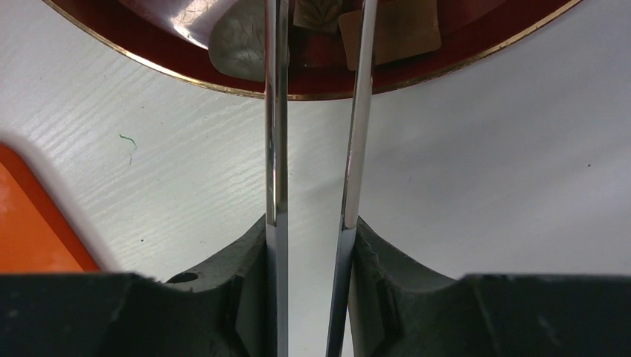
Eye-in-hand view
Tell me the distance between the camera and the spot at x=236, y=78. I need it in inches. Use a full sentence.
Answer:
The spot at x=236, y=78 has a depth from the camera of 5.3 inches.
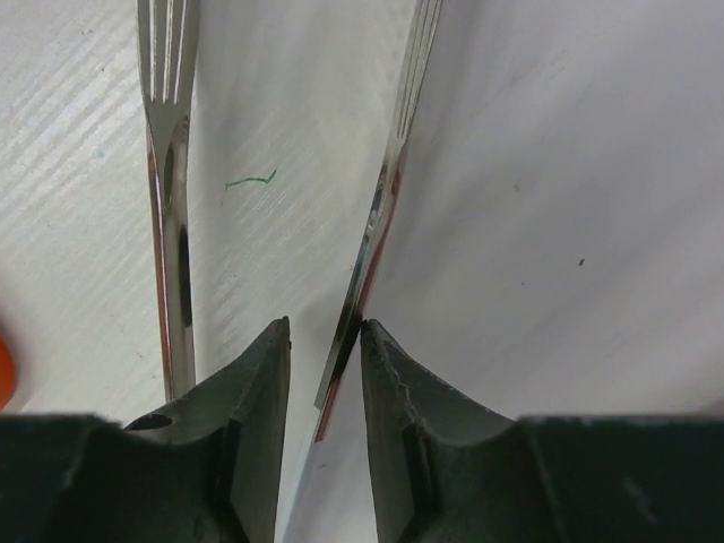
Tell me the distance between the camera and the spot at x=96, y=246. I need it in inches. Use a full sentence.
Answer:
The spot at x=96, y=246 has a depth from the camera of 6.0 inches.
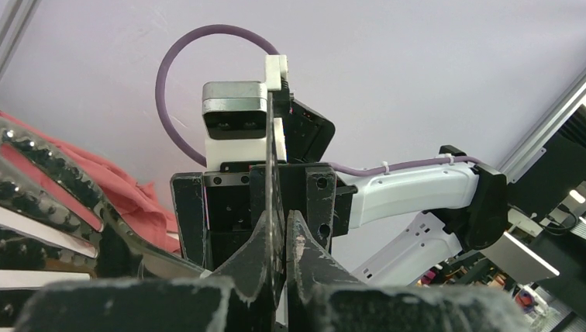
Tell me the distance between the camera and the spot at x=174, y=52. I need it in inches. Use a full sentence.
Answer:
The spot at x=174, y=52 has a depth from the camera of 27.2 inches.
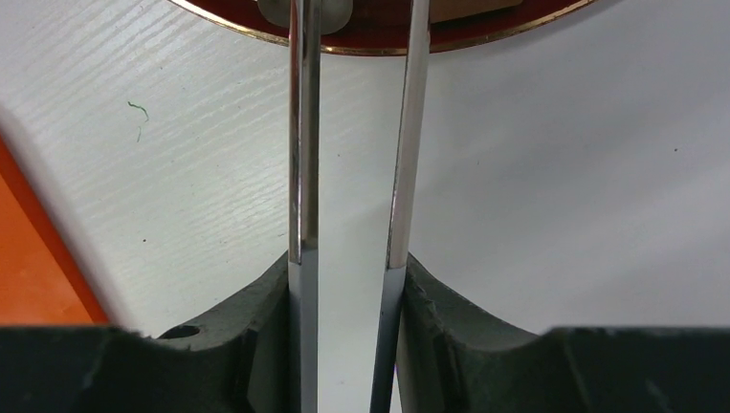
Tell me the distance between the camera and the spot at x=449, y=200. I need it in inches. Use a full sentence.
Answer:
The spot at x=449, y=200 has a depth from the camera of 7.5 inches.
